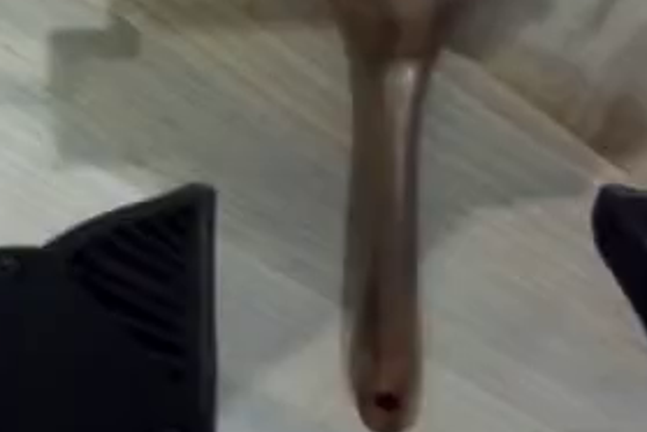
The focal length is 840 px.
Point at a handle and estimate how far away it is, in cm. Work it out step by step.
Position in the image: (386, 356)
Edges: (346, 245), (416, 248)
Apparent span = sqrt((416 - 346)^2 + (248 - 245)^2) = 70 px
Physical span: about 2.2 cm
Distance from the camera = focal length * physical span / apparent span = 840 * 2.2 / 70 = 26.4 cm
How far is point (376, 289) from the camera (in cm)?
27.5
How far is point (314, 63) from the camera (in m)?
0.24
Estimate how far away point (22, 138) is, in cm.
25.1
